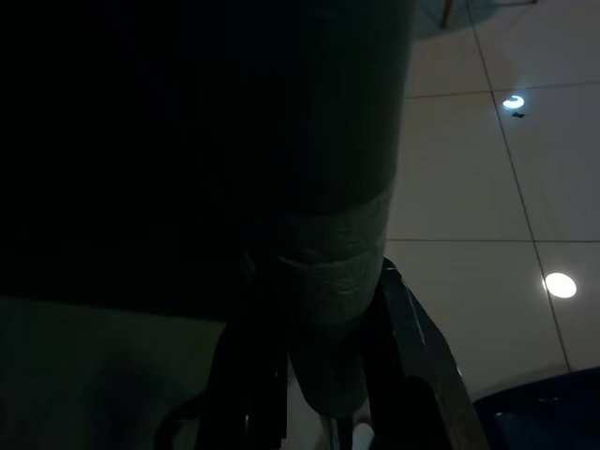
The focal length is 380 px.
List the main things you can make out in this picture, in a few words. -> Long rounded object, black gripper fingers, tiled floor, dark blue object
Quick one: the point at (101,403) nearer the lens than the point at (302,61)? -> no
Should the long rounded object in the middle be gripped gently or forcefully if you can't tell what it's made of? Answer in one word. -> Gently
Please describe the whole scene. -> The view is very dim, with a long, dark rounded object running down the middle between black gripper fingers. To the right is a pale tiled floor with bright spots of reflected light, and part of a dark blue object shows in the lower right corner. Much of the left side is too dark to make out.
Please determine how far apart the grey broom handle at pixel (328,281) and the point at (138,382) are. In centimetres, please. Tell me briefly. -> About 89.2 centimetres.
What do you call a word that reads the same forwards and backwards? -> A palindrome
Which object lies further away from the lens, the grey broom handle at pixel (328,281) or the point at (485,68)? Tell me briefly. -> The point at (485,68).
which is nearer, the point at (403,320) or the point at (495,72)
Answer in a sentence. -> The point at (403,320) is closer to the camera.
